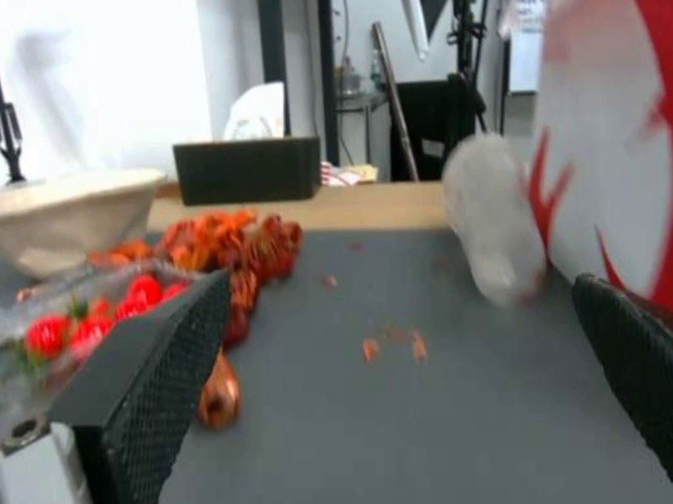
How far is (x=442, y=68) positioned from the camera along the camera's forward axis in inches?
102.78

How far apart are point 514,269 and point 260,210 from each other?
435 mm

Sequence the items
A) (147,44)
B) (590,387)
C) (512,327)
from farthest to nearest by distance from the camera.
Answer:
(147,44) > (512,327) > (590,387)

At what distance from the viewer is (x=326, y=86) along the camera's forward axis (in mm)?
1359

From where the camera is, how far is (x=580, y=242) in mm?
309

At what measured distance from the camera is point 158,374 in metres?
0.087

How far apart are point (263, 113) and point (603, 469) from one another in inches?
25.55

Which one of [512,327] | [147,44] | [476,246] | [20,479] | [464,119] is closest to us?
[20,479]

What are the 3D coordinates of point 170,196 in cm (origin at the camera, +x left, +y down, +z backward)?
(31.7, -8.0, -81.8)

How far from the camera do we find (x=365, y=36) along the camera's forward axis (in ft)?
8.657

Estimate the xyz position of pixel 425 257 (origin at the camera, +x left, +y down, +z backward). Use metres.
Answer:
(-0.096, 0.004, -0.438)

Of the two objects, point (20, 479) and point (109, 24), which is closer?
point (20, 479)

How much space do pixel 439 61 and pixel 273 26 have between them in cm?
198.1

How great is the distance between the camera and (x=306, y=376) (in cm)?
27.7

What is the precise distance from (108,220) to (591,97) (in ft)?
1.586

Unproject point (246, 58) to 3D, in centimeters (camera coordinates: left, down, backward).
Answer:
(19.8, -32.3, -93.7)

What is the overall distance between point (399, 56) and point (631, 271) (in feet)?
8.482

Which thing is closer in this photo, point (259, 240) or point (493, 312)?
point (493, 312)

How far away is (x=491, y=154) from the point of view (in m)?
0.419

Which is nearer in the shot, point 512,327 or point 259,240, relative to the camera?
point 512,327

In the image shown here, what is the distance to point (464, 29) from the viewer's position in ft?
6.084

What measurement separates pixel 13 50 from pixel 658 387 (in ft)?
3.607

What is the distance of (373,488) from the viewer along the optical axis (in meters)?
0.196
